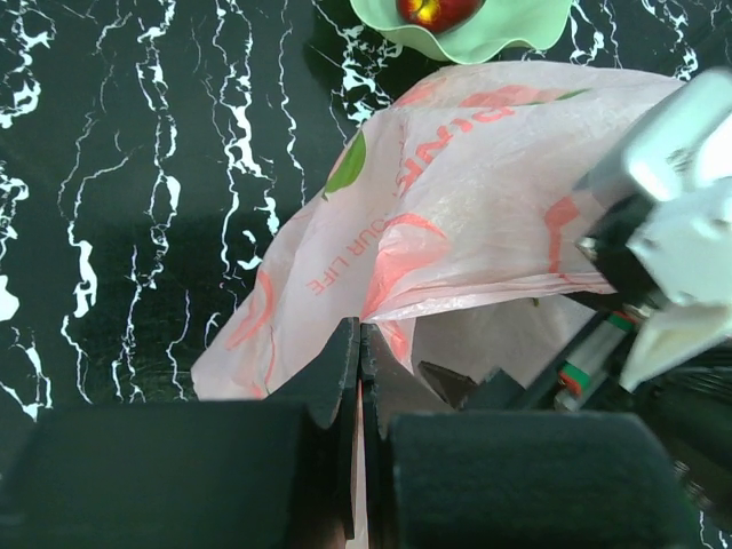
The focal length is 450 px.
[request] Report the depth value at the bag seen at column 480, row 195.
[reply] 6.4 inches.
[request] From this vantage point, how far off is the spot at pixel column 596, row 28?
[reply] 17.5 inches.
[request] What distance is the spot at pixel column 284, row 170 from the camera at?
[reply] 13.4 inches.
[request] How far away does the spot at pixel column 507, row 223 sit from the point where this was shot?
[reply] 6.2 inches.
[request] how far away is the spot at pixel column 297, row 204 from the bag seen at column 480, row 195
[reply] 7.8 inches.
